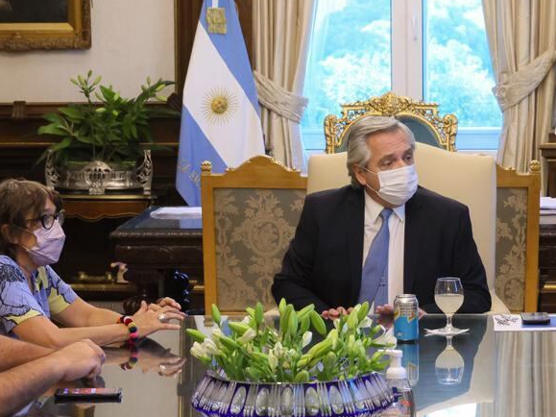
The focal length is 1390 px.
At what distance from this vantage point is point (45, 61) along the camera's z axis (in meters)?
8.30

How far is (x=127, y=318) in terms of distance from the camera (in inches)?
156

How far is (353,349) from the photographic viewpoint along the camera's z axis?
246cm

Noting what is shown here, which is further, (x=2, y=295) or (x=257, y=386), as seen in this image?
(x=2, y=295)

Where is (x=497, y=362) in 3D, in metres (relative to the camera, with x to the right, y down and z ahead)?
(0.55, 0.39, 3.50)

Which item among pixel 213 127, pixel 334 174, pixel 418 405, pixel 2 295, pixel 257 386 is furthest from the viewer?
pixel 213 127

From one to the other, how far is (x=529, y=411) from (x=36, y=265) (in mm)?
1519

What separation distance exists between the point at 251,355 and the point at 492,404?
2.83 ft

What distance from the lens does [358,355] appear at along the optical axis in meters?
2.46

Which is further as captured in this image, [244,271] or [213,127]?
[213,127]

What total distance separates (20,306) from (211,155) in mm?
4084

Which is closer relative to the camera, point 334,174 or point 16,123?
point 334,174

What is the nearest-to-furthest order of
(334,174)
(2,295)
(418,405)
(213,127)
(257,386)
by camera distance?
(257,386), (418,405), (2,295), (334,174), (213,127)

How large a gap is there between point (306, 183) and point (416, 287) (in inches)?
37.0

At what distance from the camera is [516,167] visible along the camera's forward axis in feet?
26.3

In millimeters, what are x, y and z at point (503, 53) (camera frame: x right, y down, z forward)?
(1308, -898, 8003)

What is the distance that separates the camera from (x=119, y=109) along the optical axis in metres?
7.98

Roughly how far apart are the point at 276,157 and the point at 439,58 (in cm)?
115

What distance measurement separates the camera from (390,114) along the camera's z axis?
6.66m

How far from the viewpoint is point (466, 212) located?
4.61 m

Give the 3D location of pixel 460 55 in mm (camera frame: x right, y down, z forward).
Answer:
(1087, -912, 8239)

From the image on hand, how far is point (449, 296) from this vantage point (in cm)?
369

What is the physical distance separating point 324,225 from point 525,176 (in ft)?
3.45
